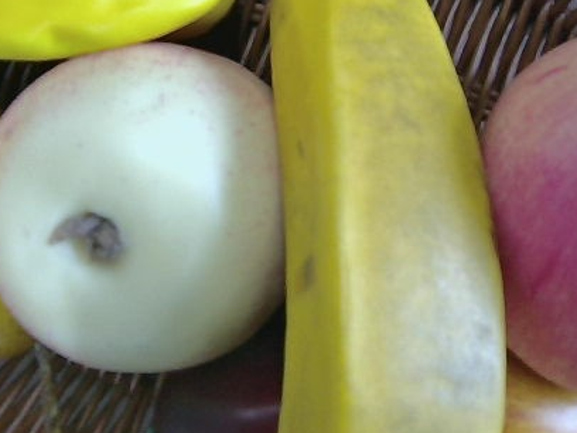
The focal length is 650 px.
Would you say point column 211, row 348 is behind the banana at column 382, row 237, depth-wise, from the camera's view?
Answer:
Yes.
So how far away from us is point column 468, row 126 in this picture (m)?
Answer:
Around 0.134 m.
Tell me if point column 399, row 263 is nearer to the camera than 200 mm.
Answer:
Yes.
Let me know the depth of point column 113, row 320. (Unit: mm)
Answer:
About 141 mm from the camera.
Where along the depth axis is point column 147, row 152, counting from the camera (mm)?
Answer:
It's about 135 mm away.
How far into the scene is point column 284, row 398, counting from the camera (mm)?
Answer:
Estimated at 129 mm.
